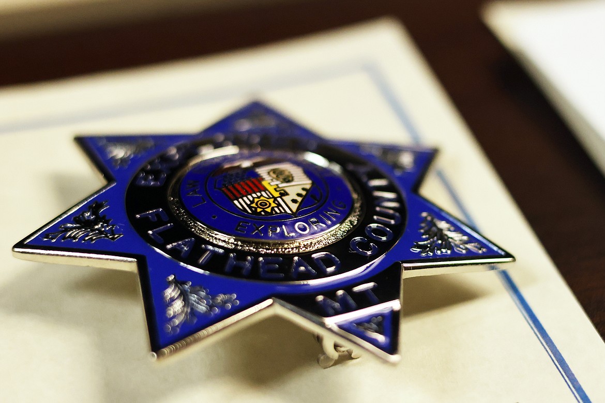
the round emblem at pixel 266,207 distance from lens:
0.123 metres
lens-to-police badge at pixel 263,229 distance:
0.119 metres
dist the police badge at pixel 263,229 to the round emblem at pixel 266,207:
0.005 metres
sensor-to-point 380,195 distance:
0.130 metres
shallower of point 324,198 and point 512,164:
Point 324,198
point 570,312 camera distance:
0.129 metres
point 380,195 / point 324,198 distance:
0.009 metres
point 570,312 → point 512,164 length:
0.041 metres
